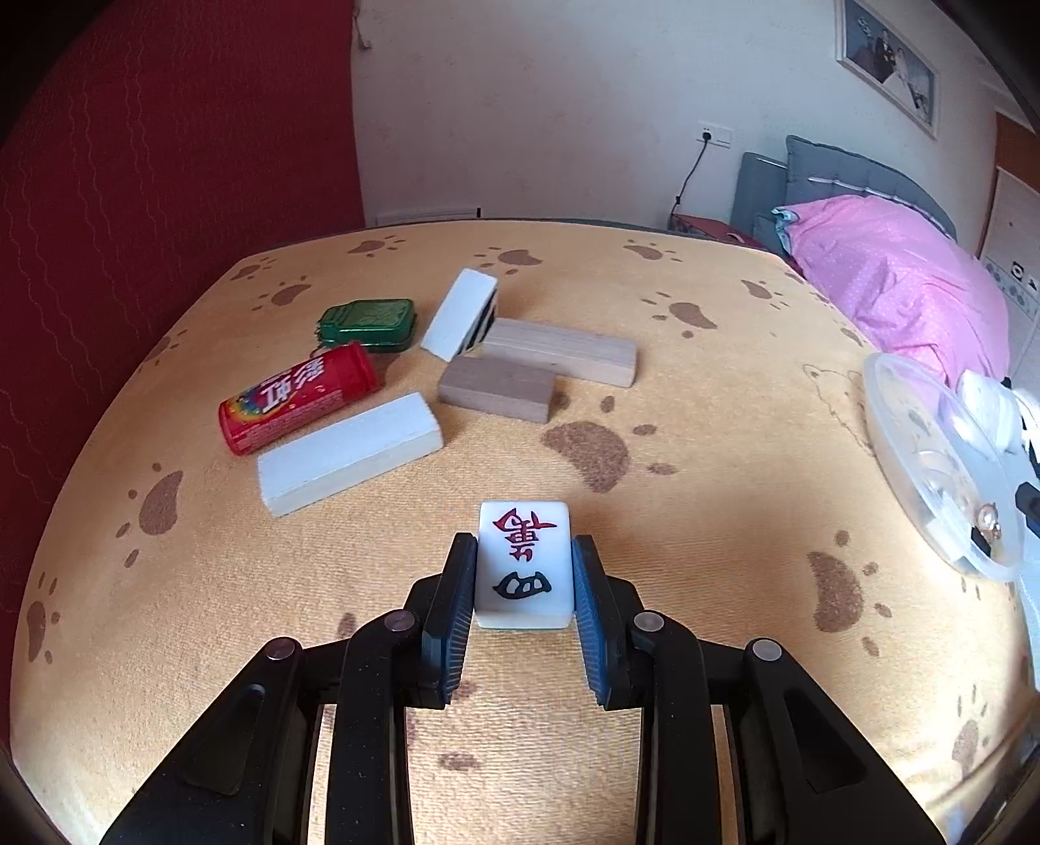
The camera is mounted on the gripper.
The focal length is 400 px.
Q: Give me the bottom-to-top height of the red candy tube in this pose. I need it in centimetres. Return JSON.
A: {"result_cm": 2.8}
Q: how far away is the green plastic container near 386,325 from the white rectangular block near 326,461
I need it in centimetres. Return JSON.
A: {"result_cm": 10.5}
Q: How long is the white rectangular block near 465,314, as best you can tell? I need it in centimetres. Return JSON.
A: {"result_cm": 5.9}
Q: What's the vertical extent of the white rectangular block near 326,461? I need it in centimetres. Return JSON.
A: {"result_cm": 1.5}
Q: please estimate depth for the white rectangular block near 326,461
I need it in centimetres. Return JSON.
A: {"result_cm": 16.5}
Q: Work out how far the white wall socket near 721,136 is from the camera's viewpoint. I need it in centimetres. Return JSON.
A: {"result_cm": 112.9}
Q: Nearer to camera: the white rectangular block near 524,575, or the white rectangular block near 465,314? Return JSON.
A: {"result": "white rectangular block near 524,575"}
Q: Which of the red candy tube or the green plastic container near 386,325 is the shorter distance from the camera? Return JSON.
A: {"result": "red candy tube"}
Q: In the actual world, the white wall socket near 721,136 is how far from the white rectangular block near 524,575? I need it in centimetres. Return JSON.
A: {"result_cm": 183.6}
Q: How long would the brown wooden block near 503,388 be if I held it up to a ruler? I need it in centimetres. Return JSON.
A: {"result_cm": 5.9}
